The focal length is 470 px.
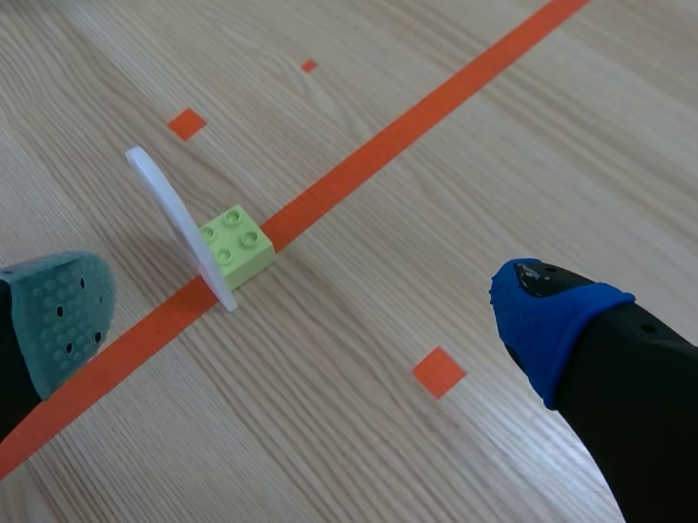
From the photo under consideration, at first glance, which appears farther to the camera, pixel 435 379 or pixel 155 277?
pixel 155 277

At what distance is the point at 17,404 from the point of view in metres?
0.086

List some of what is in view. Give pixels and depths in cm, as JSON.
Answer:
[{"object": "small lime studded brick", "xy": [239, 245], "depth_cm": 23.5}]

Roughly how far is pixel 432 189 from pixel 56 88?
10.33 inches

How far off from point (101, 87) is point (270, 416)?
0.248 meters

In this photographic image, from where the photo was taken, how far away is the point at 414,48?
1.036 feet

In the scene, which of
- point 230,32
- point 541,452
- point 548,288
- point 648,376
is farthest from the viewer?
point 230,32

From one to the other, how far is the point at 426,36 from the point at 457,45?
0.074 ft

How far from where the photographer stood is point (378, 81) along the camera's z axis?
304mm

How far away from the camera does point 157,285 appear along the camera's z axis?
0.249 m

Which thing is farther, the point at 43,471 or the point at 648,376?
the point at 43,471

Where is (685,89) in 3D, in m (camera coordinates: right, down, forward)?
(0.215, -0.110, 0.294)

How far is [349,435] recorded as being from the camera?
8.51 inches

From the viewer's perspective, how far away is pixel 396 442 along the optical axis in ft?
0.703

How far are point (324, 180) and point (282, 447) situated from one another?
14.7 centimetres

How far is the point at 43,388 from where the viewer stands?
0.091 metres

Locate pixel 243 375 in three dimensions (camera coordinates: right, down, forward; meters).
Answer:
(-0.052, 0.056, 0.229)

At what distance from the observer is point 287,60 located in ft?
1.034
